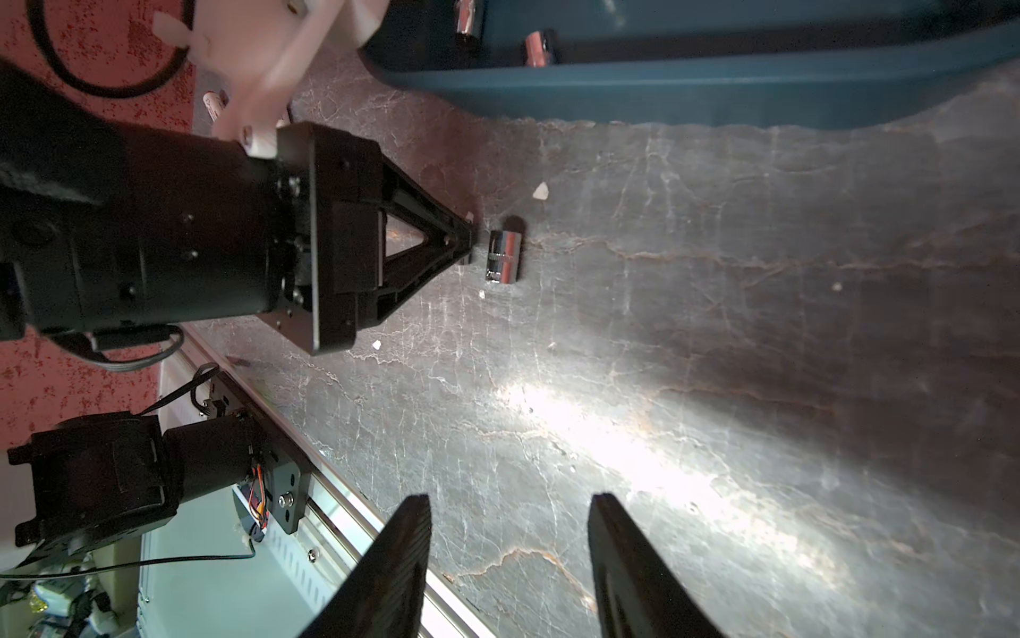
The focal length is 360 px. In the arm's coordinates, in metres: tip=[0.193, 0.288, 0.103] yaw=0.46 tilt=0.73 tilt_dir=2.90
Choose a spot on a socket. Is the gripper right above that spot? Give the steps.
Socket: at (503, 257)
Going straight down, the gripper lands at: (614, 425)
Error right in the image ≈ -0.053 m
Error up in the image ≈ 0.076 m
Image right, in the arm's axes = (cos(yaw), sin(yaw)) = (cos(0.46), sin(0.46)) = (0.896, 0.444)
Image up, in the arm's axes = (-sin(yaw), cos(yaw)) = (-0.444, 0.896)
Move = error right × image right + error up × image up = -0.053 × (0.896, 0.444) + 0.076 × (-0.444, 0.896) = (-0.081, 0.045) m
New position = tip + move = (0.193, 0.288) + (-0.081, 0.045) = (0.112, 0.333) m
Length of the move = √((-0.081)² + 0.045²) = 0.093 m
Lined up (within 0.02 m)? 0.093 ≥ 0.02, so no
